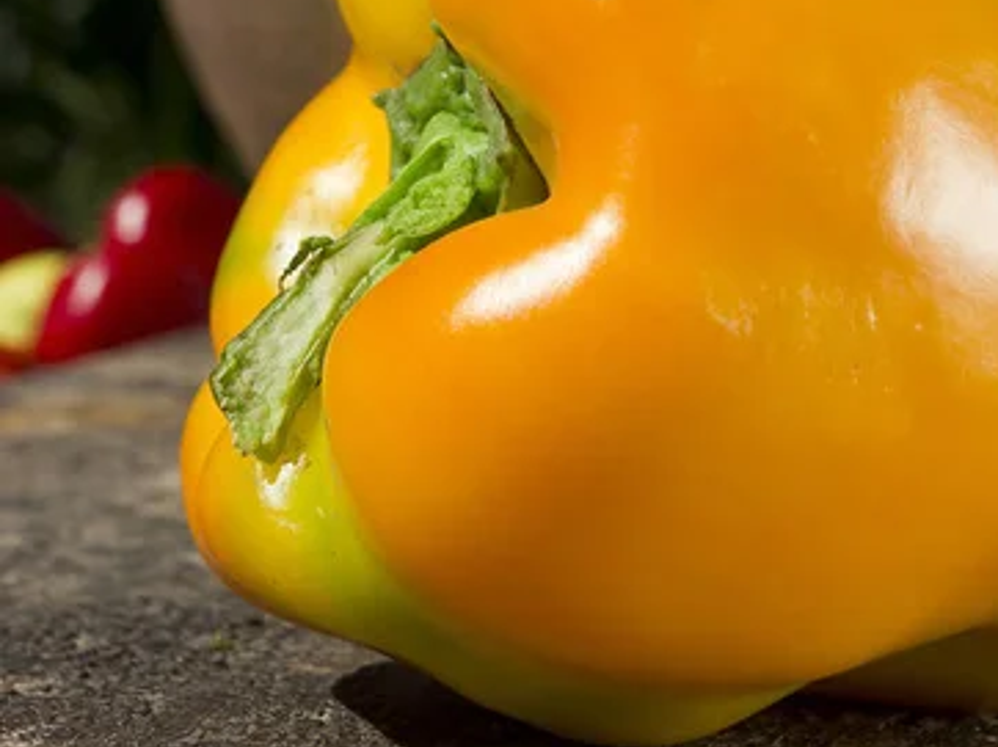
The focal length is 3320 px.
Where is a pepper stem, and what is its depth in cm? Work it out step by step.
Position in the image: (376, 243)
Edge pixels: (232, 431), (486, 89)
Apparent size = sqrt((486 - 232)^2 + (431 - 89)^2) = 426 px
Real size ≈ 3.8 cm
Distance = focal length * real size / apparent size = 3320 * 3.8 / 426 = 29.6 cm
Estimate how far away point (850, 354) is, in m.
0.28
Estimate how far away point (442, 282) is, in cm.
28.2
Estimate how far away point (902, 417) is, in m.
0.28
